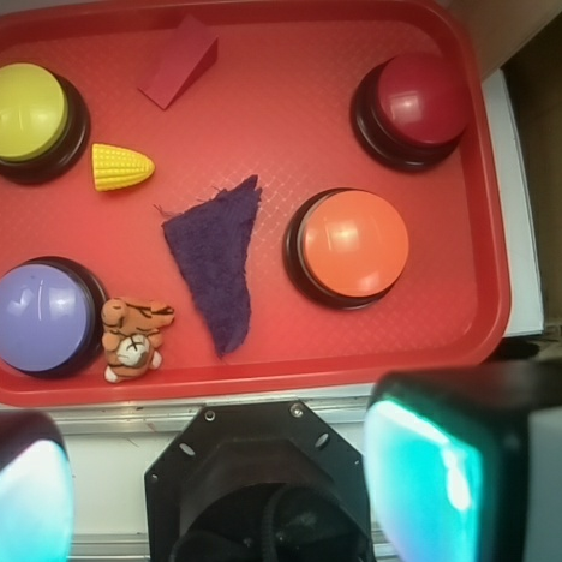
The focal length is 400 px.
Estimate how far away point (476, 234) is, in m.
0.29
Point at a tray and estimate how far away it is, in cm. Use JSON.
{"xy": [482, 300], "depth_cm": 29.3}
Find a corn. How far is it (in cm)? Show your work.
Position in the image: (121, 167)
Endpoints: (93, 167), (154, 167)
Size in pixels = 154 - 93 = 61 px
Real size ≈ 4.1 cm
Depth = focal length · real size / size in pixels = 400 · 4.1 / 61 = 26.9 cm
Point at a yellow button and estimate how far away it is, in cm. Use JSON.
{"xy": [25, 114], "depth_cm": 25.8}
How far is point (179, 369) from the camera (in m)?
0.29
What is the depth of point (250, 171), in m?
0.29
